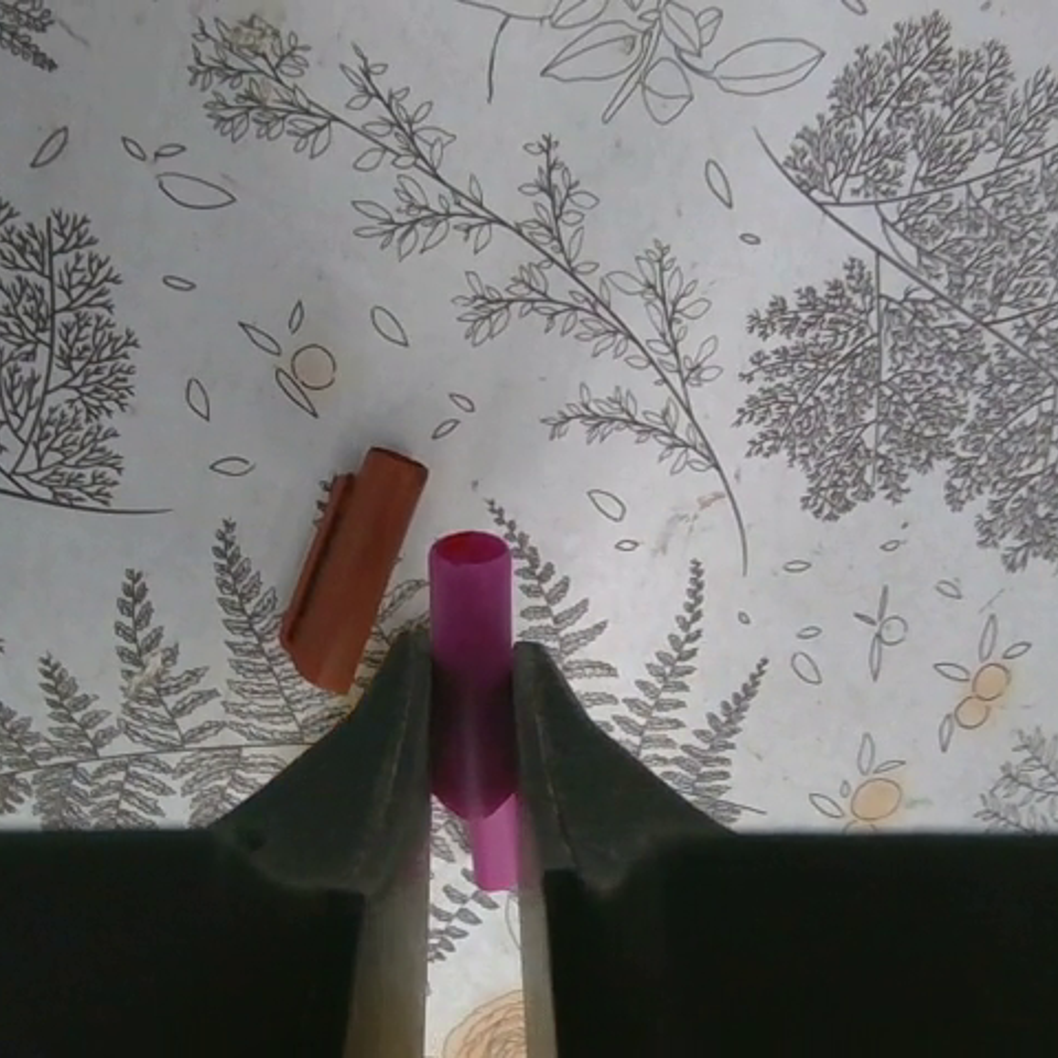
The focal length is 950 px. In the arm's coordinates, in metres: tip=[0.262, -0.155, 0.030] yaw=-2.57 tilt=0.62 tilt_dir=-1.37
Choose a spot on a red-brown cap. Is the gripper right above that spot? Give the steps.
Red-brown cap: pixel (351, 563)
Spot straight below the gripper: (482, 658)
Gap right in the image: about -0.018 m
Gap up in the image: about 0.011 m
Image right, in the arm's axes = (cos(yaw), sin(yaw)) = (cos(-2.57), sin(-2.57)) = (-0.841, -0.541)
Image up, in the arm's axes = (-sin(yaw), cos(yaw)) = (0.541, -0.841)
Move = gap right * image right + gap up * image up = -0.018 * (-0.841, -0.541) + 0.011 * (0.541, -0.841) = (0.021, 0.000) m
Target = tip + move = (0.262, -0.155) + (0.021, 0.000) = (0.283, -0.155) m
Length of the move = sqrt(0.021^2 + 0.000^2) = 0.021 m
Lined up (within 0.02 m)? 0.021 >= 0.02, so no
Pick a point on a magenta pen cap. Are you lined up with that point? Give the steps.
Magenta pen cap: pixel (468, 600)
Spot straight below the gripper: (482, 658)
Gap right in the image: about -0.007 m
Gap up in the image: about 0.017 m
Image right, in the arm's axes = (cos(yaw), sin(yaw)) = (cos(-2.57), sin(-2.57)) = (-0.841, -0.541)
Image up, in the arm's axes = (-sin(yaw), cos(yaw)) = (0.541, -0.841)
Move = gap right * image right + gap up * image up = -0.007 * (-0.841, -0.541) + 0.017 * (0.541, -0.841) = (0.015, -0.011) m
Target = tip + move = (0.262, -0.155) + (0.015, -0.011) = (0.277, -0.166) m
Length of the move = sqrt(0.015^2 + (-0.011)^2) = 0.019 m
Lined up (within 0.02 m)? 0.019 < 0.02, so yes
